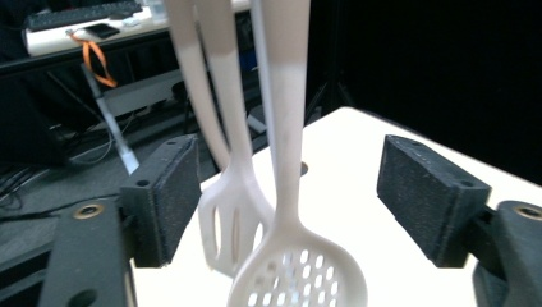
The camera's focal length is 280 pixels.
Operator: Of the spot at (131, 15) and the spot at (380, 111), which lies nearer to the camera? Reply in plain English.
Robot: Going with the spot at (131, 15).
Operator: Which lies at the greater depth: the spot at (345, 78) or the spot at (146, 125)? Reply in plain English.
Robot: The spot at (146, 125) is farther.
Operator: For this image, determine the depth of the spot at (139, 271). (in cm) Reply in plain English.
Robot: I'd say 36.6 cm.
